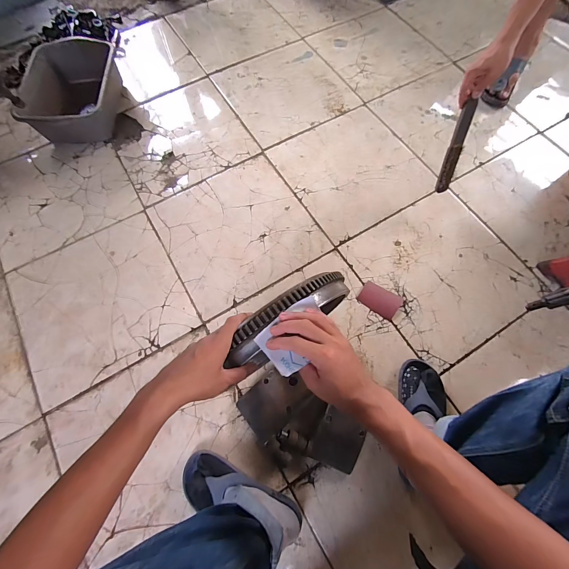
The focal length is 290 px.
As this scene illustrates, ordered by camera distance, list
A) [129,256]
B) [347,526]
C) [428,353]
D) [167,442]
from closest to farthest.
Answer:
[347,526], [167,442], [428,353], [129,256]

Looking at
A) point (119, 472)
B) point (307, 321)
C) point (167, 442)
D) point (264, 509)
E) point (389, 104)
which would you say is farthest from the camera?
point (389, 104)

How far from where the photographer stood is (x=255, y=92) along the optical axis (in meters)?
1.004

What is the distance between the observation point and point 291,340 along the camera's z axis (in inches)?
13.94

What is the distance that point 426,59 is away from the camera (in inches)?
41.80

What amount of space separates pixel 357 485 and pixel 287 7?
1.647m

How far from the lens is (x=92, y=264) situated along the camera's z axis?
800 mm

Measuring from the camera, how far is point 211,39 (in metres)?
1.095

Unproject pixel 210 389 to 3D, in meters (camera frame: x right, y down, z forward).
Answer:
(-0.089, 0.127, 0.345)

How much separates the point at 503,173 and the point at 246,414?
1.007 meters

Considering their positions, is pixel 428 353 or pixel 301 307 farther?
pixel 428 353

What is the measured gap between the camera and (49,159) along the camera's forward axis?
920mm

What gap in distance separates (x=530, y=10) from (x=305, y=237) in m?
0.633

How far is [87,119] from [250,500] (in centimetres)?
107.4

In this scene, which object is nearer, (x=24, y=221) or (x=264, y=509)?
(x=264, y=509)

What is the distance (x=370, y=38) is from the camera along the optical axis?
1.110 meters

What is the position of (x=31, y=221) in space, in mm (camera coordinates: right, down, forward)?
(-738, -183, 847)

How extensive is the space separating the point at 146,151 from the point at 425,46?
1086 millimetres

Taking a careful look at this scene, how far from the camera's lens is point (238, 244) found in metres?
0.806

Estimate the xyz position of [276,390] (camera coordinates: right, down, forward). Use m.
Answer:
(-0.018, 0.233, 0.626)

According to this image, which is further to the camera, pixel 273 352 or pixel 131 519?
pixel 131 519

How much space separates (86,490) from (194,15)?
60.56 inches

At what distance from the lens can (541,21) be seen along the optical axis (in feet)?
2.862
